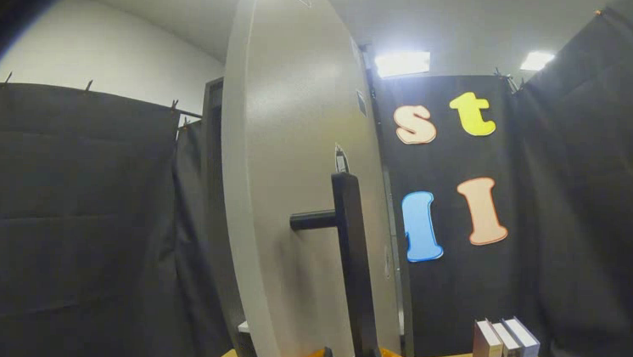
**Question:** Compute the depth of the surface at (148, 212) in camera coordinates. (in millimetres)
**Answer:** Roughly 1145 millimetres.

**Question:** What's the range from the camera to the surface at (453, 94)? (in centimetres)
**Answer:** Roughly 113.5 centimetres.

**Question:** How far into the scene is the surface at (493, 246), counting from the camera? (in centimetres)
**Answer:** Roughly 87.8 centimetres.

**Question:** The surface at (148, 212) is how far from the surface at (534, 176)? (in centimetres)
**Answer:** Roughly 170.2 centimetres.

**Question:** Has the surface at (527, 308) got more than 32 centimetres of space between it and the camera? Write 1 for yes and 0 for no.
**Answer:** 1

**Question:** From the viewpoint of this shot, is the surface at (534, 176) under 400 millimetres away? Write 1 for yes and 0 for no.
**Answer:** 0

